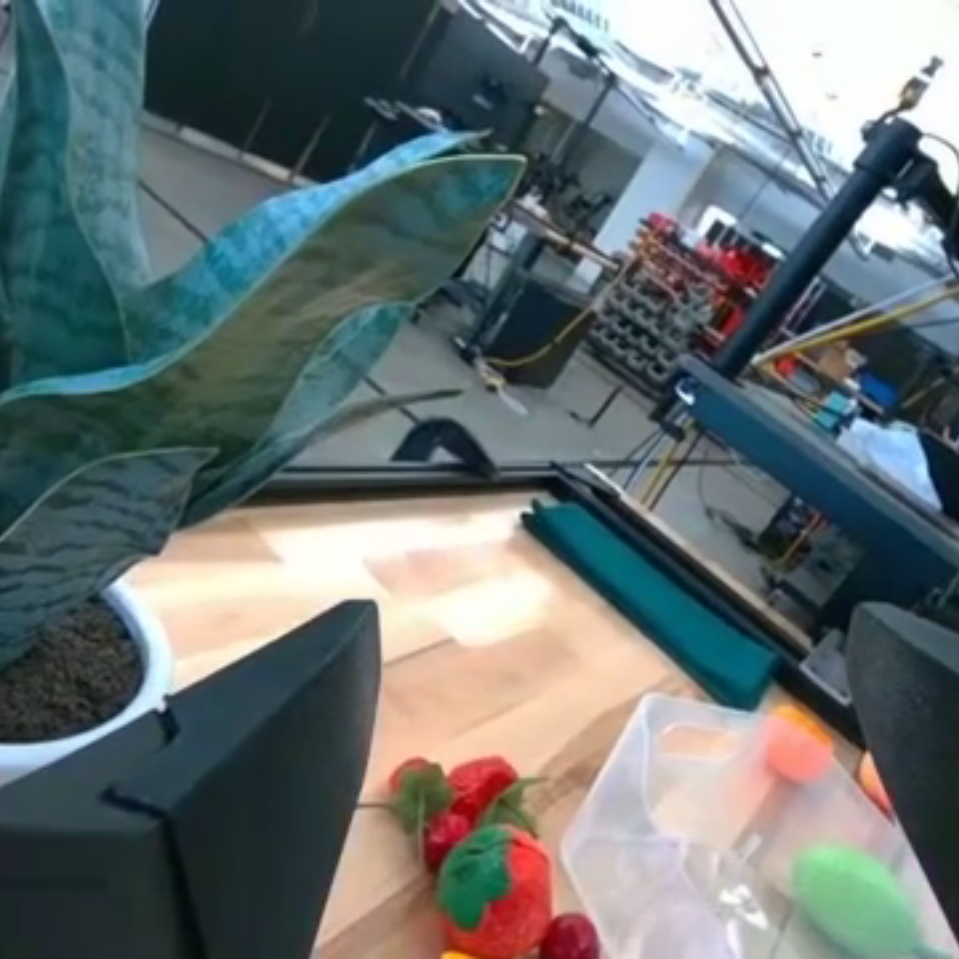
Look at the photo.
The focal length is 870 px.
How far ahead along the tool axis is the tupperware located at x=717, y=797 from the TCP? I need it in metres.
Answer:
~0.322 m
In this picture, the tupperware located at x=717, y=797 is left of the gripper or right?
Answer:
right
Please tell me how far I should go up or down in the end effector's frame to center on the tupperware located at x=717, y=797. I need it in metres.
Answer:
0.293 m down
